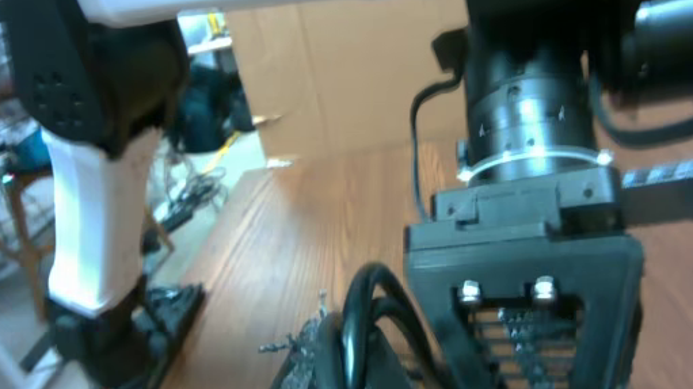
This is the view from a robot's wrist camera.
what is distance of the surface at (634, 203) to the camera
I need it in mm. Somewhere near 157 mm.
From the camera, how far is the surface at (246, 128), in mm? Looks like 3643 mm.
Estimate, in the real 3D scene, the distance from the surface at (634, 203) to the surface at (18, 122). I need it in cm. About 202.1 cm apart.
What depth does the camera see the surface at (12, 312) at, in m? It's 2.184 m away.
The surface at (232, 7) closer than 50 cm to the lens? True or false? true
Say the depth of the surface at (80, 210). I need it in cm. Close to 34.9 cm.
